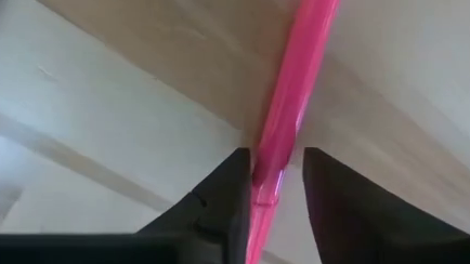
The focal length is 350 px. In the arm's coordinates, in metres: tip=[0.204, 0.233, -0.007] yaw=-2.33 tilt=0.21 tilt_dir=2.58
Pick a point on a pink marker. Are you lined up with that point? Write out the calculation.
Pink marker: pixel (289, 82)
Spot straight below the gripper: (278, 159)
Gap right in the picture ≈ 0.002 m
Gap up in the picture ≈ 0.025 m
Picture right, in the arm's axes = (cos(yaw), sin(yaw)) = (cos(-2.33), sin(-2.33)) = (-0.688, -0.725)
Picture up, in the arm's axes = (-sin(yaw), cos(yaw)) = (0.725, -0.688)
Move = gap right × picture right + gap up × picture up = 0.002 × (-0.688, -0.725) + 0.025 × (0.725, -0.688) = (0.017, -0.019) m
Target = tip + move = (0.204, 0.233) + (0.017, -0.019) = (0.221, 0.214) m
Distance to move = √(0.017² + (-0.019)²) = 0.025 m
Lined up (within 0.02 m)? 0.025 ≥ 0.02, so no
